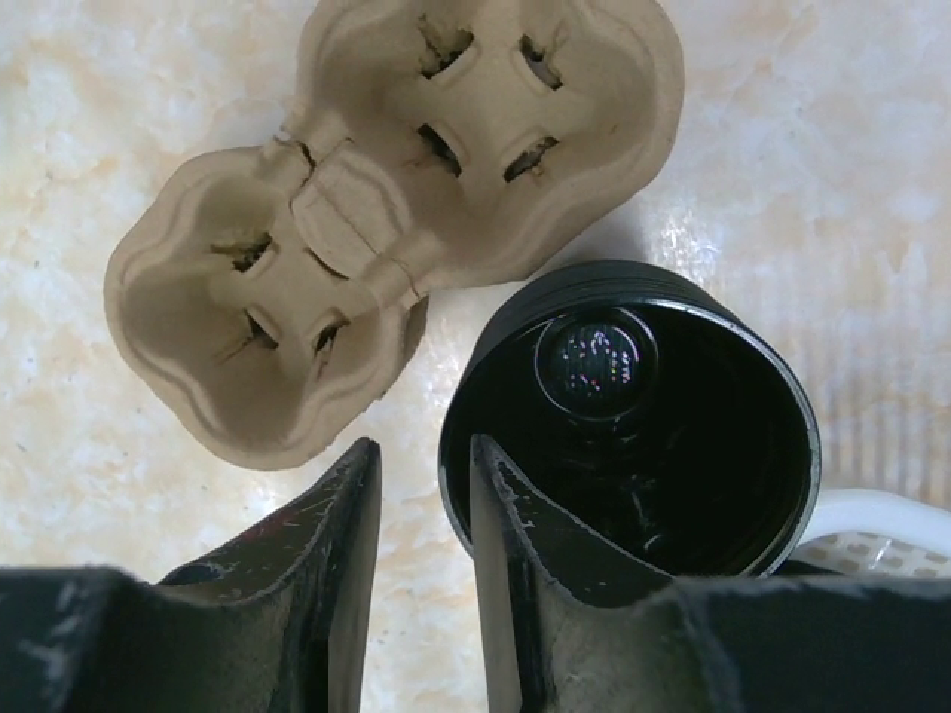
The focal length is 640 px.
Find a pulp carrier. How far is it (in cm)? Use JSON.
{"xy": [393, 222], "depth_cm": 20.8}
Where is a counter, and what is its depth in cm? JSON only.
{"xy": [881, 178], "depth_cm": 25.4}
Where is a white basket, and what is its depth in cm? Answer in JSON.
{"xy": [917, 529], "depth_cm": 18.6}
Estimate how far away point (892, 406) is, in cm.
27.9
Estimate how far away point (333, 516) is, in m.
0.095
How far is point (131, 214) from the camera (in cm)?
31.2
